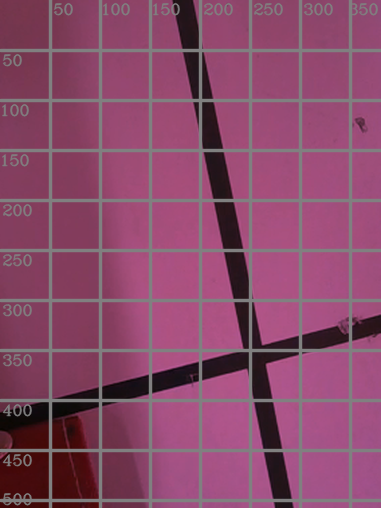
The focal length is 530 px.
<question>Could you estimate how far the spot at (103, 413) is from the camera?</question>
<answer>I'd say 10.4 cm.</answer>
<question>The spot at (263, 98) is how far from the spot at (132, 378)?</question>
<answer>That's roughly 6.1 cm.</answer>
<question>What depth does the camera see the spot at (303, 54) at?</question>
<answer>About 10.8 cm.</answer>
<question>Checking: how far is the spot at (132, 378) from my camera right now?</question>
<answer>10.5 cm from the camera.</answer>
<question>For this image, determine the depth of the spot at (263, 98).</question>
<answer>Estimated at 10.7 cm.</answer>
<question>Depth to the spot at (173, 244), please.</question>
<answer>Close to 10.5 cm.</answer>
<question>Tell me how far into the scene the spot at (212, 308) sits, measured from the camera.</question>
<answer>The depth is 10.8 cm.</answer>
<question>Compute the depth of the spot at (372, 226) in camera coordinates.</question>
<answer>Its depth is about 11.4 cm.</answer>
